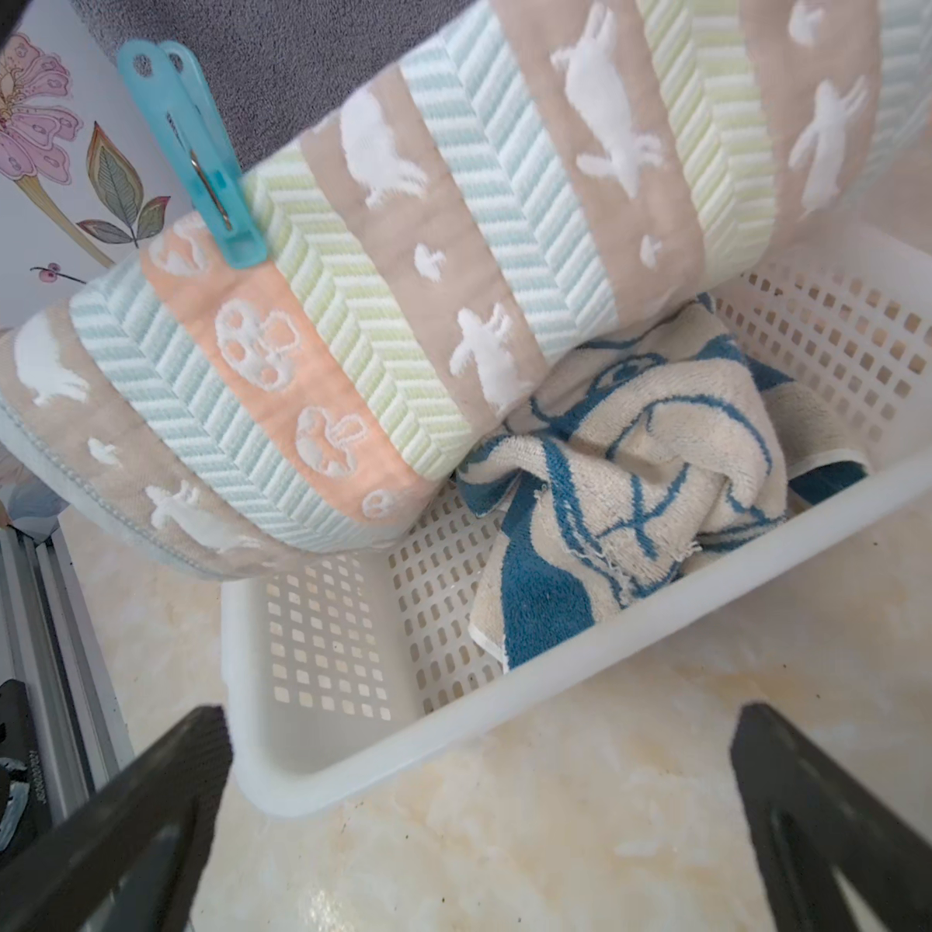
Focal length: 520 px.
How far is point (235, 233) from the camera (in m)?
0.154
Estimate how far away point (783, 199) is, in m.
0.169
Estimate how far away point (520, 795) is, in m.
0.258
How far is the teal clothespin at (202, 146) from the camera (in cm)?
14.0
